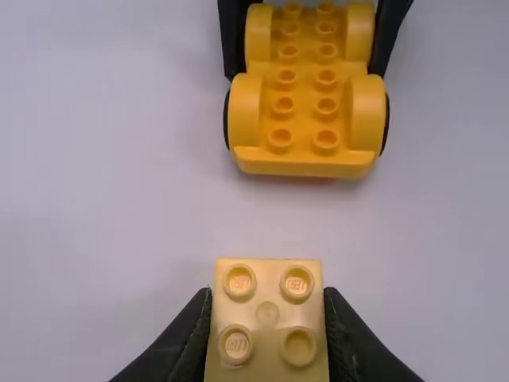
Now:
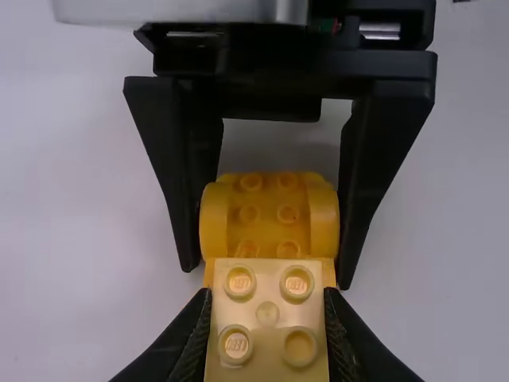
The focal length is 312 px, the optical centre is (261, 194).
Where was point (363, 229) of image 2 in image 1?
[386, 33]
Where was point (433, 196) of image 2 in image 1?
[455, 54]
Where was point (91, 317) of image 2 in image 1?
[133, 118]
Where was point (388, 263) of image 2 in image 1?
[405, 98]
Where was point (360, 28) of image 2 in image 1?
out of view
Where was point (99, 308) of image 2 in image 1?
[140, 112]
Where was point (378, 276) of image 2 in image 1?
[395, 106]
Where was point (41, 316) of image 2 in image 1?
[91, 115]
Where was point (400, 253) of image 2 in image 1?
[417, 92]
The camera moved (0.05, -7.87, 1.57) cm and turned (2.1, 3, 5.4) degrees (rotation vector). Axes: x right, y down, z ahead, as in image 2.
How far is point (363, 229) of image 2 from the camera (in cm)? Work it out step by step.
Match in image 1: (386, 33)
Lens distortion: small
Corrected for the turn = (386, 33) rotated by (-2.1, -3, -5.4) degrees = (351, 40)
Disparity in y = 40 − 229 = -189 px
Pixels from centre = 40 − 194 = -154 px
Depth = (focal length × move down − pixels from centre × move ahead) / disparity = (312 × (-7.87) − (-154) × 1.57) / (-189) = (-2455.44 − (-241.78)) / (-189) = -2213.66 / (-189) = 11.7 cm
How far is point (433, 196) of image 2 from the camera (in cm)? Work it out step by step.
Match in image 1: (455, 54)
Lens distortion: small
Corrected for the turn = (455, 54) rotated by (-2.1, -3, -5.4) degrees = (417, 55)
Disparity in y = 55 − 196 = -141 px
Pixels from centre = 55 − 194 = -139 px
Depth = (focal length × move down − pixels from centre × move ahead) / disparity = (312 × (-7.87) − (-139) × 1.57) / (-141) = (-2455.44 − (-218.23)) / (-141) = -2237.21 / (-141) = 15.9 cm
